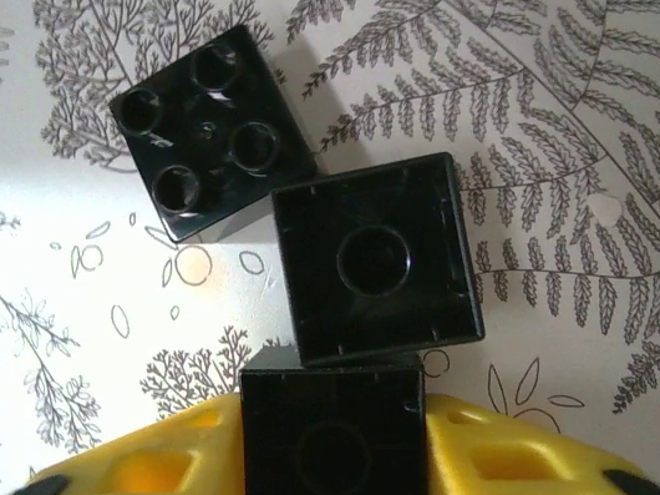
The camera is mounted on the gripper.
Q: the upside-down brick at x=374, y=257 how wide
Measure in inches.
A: 1.2 inches
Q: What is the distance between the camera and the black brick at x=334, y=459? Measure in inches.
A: 3.1 inches
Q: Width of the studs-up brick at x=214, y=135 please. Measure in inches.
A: 1.2 inches
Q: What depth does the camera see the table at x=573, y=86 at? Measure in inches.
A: 3.9 inches
